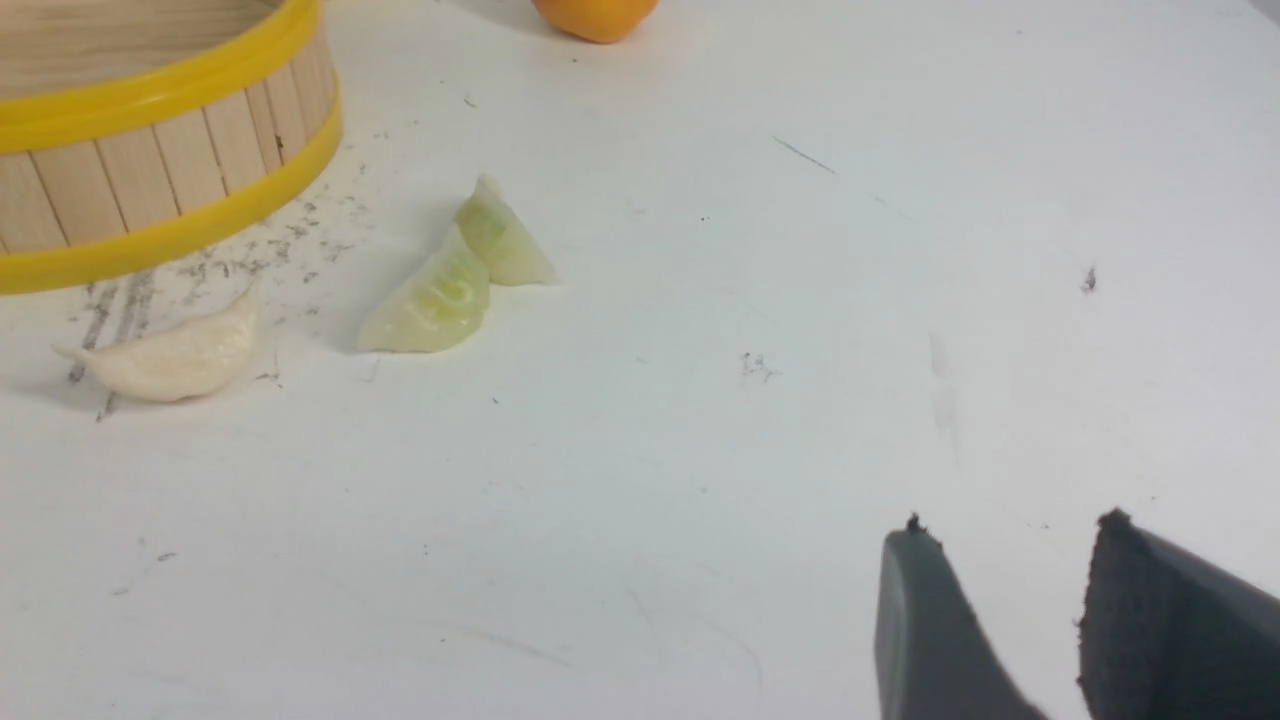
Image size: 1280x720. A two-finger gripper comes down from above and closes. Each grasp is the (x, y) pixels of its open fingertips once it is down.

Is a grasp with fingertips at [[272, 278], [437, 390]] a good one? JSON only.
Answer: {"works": false, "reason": "slips"}

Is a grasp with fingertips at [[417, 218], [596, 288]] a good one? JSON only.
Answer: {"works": true}

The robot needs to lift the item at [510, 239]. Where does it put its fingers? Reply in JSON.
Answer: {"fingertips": [[385, 264], [553, 314]]}

